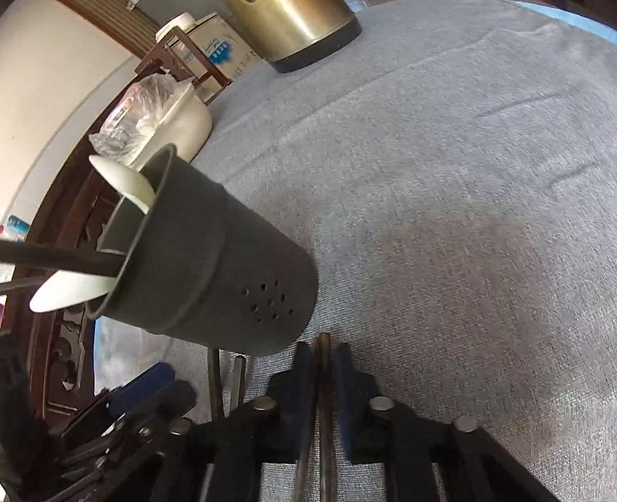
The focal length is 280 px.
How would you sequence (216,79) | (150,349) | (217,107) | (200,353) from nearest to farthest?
(200,353), (150,349), (217,107), (216,79)

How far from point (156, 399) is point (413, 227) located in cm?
16.2

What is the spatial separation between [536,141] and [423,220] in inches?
3.57

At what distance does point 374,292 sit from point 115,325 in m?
0.362

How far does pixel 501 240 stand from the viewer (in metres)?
0.103

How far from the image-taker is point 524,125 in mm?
116

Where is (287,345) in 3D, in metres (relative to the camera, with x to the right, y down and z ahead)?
(-0.011, 0.049, 0.138)

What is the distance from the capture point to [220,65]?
1501mm

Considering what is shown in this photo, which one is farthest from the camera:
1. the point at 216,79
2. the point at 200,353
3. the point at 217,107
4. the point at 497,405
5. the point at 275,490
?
the point at 216,79

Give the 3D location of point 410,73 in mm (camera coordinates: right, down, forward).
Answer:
(86, -158, 191)

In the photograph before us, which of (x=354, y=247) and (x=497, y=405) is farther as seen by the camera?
(x=354, y=247)

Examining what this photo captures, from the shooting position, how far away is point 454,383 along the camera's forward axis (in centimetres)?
9.0

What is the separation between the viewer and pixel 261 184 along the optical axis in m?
0.225

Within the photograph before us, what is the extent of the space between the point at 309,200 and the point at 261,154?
0.102 metres

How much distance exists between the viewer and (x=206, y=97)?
126.9 cm

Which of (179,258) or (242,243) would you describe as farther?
(242,243)

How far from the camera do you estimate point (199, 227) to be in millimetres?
88

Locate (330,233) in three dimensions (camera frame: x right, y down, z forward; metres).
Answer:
(0.013, -0.010, 0.160)

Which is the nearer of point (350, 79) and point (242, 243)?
point (242, 243)

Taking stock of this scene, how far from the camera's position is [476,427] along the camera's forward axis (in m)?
0.055

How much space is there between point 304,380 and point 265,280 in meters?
0.044

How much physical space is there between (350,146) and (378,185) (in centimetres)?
4.8

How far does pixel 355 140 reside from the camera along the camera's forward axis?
0.186 m
